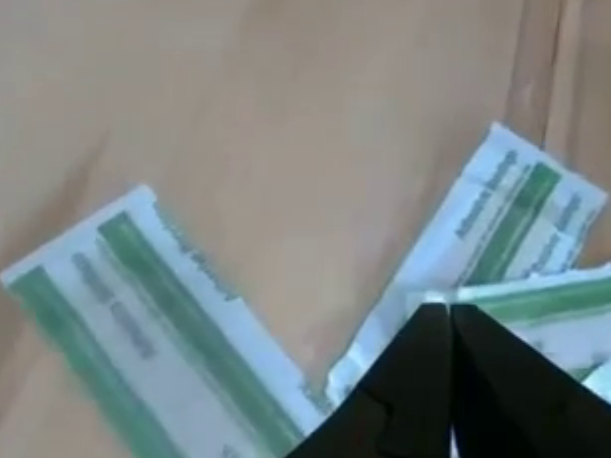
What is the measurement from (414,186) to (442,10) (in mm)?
60

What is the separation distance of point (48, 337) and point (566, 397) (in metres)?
0.10

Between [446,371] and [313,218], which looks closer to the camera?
[446,371]

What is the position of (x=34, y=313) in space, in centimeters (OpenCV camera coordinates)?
(-5.3, 1.7, 13.5)

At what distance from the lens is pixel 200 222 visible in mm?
147

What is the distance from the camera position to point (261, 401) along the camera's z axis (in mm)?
130

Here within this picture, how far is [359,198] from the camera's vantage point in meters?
0.15

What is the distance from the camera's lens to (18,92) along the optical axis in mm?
159

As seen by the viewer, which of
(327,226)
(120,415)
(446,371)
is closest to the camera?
(446,371)

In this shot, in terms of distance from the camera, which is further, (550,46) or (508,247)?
(550,46)

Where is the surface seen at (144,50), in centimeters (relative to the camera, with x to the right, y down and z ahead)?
(-4.0, -4.5, 16.6)

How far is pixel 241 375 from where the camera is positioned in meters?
0.13

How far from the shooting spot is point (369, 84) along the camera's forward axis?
166mm

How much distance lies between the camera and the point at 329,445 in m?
0.06

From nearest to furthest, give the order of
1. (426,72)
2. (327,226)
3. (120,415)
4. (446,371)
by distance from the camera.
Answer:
(446,371)
(120,415)
(327,226)
(426,72)

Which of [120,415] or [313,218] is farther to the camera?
[313,218]

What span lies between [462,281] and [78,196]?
8.7 centimetres

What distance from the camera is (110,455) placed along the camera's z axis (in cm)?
12.5

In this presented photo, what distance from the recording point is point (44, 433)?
0.13 m

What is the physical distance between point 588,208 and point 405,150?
0.159 feet

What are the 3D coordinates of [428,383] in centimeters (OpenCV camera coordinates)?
(1.4, 1.8, 7.4)

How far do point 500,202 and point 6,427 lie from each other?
4.49 inches
